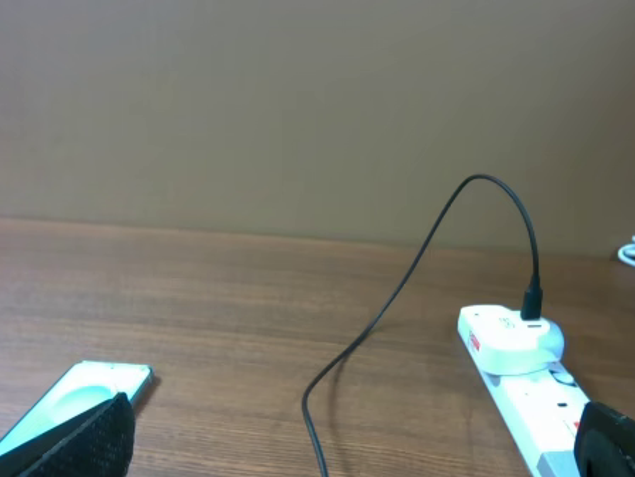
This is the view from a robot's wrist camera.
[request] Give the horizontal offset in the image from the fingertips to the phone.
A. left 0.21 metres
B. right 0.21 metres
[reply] A. left 0.21 metres
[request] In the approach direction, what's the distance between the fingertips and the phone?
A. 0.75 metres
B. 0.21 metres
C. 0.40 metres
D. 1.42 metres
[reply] B. 0.21 metres
